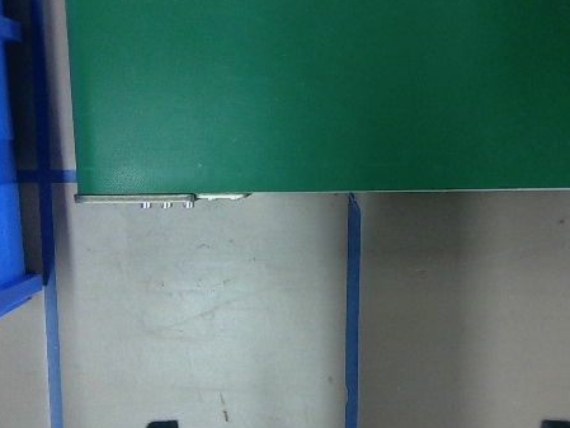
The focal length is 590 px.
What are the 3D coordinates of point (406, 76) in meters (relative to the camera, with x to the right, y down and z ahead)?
(0.079, -0.088, 0.376)

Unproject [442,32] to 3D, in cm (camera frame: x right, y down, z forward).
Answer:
(10.1, -11.6, 37.2)

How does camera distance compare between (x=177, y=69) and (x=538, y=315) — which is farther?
(x=538, y=315)

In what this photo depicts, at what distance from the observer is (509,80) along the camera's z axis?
0.373 m

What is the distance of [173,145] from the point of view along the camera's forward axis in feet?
1.276

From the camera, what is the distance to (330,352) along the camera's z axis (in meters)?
0.471

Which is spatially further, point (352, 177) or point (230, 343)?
point (230, 343)

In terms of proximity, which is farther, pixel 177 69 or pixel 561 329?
pixel 561 329

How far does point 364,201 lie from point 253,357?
15.5cm

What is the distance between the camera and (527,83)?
0.373m

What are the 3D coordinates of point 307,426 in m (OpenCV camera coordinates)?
(0.019, 0.174, 0.480)

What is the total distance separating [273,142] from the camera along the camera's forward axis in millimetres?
385

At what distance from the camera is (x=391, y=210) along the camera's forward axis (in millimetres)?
454

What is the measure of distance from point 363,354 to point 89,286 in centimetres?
22.5

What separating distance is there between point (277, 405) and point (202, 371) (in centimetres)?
6.7

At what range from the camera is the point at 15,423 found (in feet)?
1.624

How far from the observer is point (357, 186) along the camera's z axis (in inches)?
15.10

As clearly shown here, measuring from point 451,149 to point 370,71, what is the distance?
0.239 ft

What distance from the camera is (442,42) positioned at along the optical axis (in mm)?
373

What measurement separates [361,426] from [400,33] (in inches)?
12.09

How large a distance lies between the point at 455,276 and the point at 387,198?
0.268 feet
